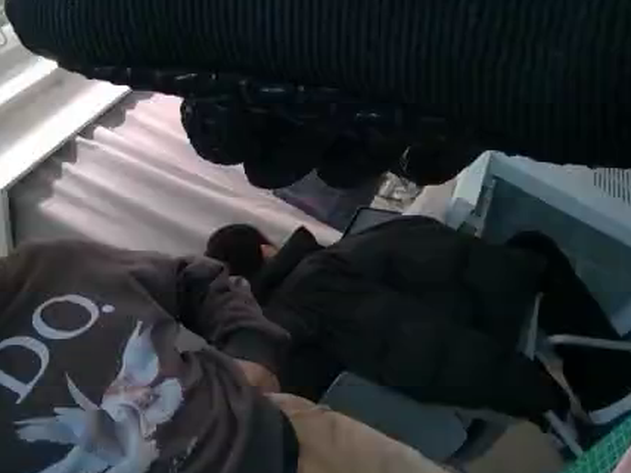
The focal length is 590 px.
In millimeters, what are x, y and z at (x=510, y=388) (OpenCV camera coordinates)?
(386, 301, 1197)

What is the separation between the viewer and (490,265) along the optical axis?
4.206 feet

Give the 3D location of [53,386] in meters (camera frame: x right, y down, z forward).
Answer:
(-0.268, 0.154, 0.589)

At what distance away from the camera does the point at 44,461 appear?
55.4cm

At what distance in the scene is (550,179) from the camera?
1648mm

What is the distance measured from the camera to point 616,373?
1.513 metres

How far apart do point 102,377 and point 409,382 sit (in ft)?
2.425

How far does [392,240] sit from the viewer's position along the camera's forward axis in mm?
1317

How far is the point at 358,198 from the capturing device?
211.1cm

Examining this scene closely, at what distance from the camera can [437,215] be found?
4.558 feet

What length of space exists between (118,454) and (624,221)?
147.9 cm

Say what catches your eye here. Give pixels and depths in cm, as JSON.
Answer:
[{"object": "dark hoodie", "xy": [58, 408], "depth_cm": 57.9}]

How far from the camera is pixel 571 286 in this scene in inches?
62.80
